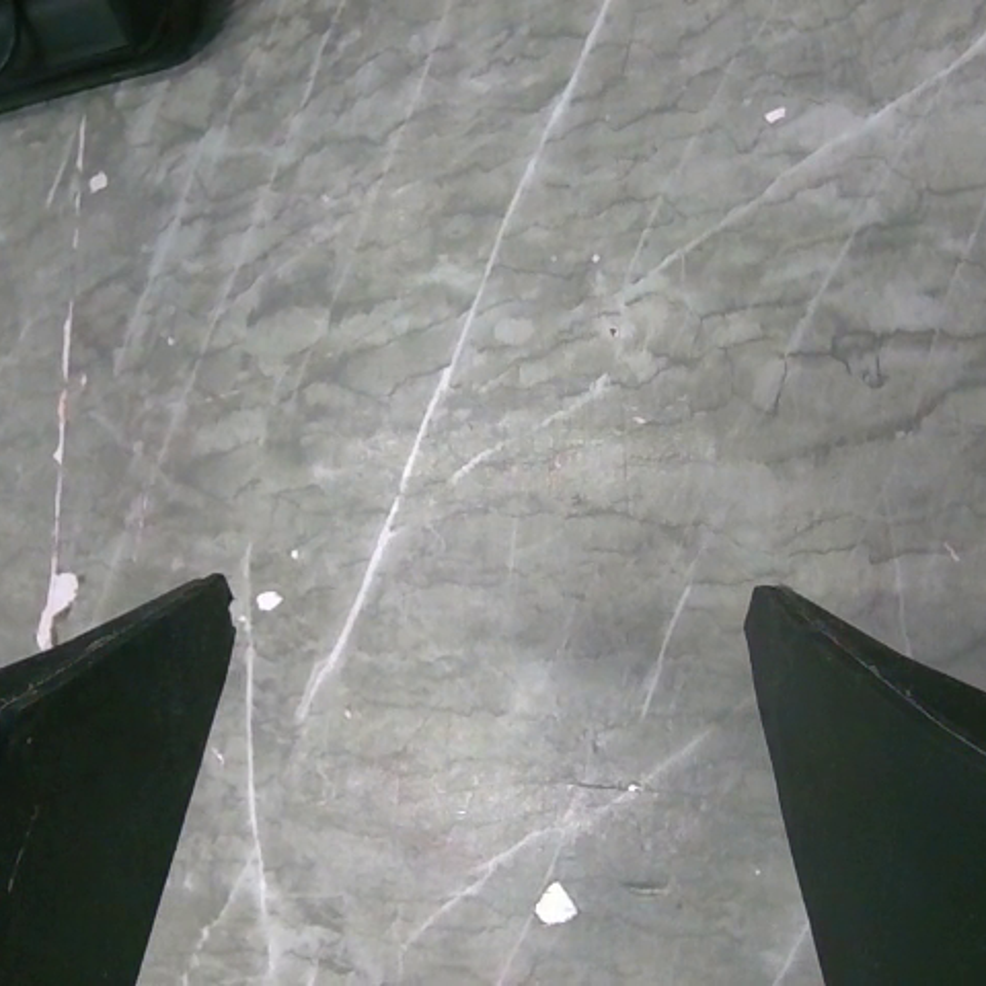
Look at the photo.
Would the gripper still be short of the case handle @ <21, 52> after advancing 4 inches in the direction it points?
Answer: Yes
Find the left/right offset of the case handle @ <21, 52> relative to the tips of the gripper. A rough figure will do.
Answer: 14 centimeters to the left
